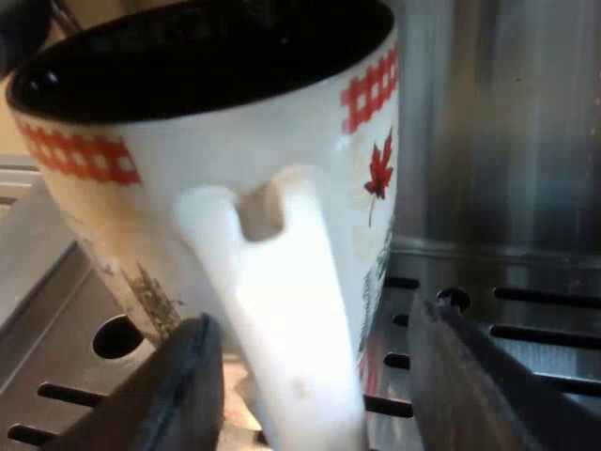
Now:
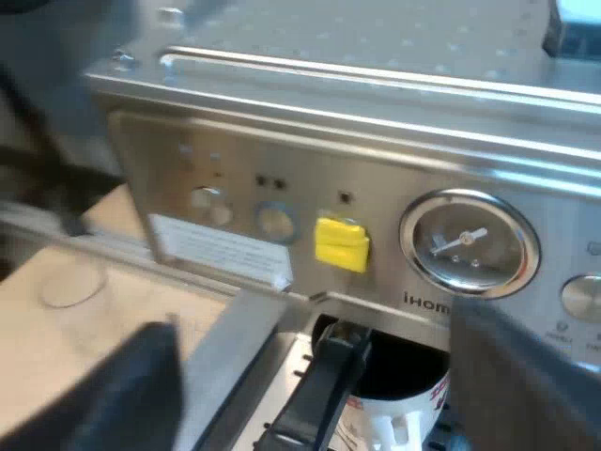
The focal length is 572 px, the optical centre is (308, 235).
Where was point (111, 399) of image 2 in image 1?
on the gripper
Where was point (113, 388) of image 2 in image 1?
on the gripper
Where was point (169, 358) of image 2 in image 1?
on the gripper
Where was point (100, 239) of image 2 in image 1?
out of view
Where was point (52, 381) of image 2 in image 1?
out of view
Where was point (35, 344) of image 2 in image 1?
out of view
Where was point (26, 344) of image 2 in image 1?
out of view
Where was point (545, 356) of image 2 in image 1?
on the gripper
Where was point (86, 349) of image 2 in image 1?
out of view
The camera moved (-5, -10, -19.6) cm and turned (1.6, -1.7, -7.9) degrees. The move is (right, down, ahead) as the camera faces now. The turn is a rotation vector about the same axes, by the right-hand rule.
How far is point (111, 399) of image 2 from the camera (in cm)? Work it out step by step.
Match in image 1: it moves with the camera, so can't triangulate
Depth ~ 9.0 cm
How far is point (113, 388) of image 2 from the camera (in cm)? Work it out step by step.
Match in image 1: it moves with the camera, so can't triangulate
Depth ~ 9.2 cm
